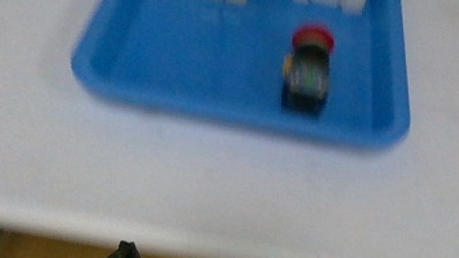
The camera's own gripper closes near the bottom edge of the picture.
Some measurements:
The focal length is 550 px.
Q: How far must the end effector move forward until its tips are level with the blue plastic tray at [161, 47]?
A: Around 37.1 cm to go.
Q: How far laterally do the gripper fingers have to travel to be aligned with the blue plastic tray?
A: 13.3 cm to the left to line up with the blue plastic tray.
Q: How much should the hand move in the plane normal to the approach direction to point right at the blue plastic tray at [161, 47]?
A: To center the blue plastic tray at [161, 47] on the tool axis, the gripper moves 13.3 cm to the left and 9.8 cm down.
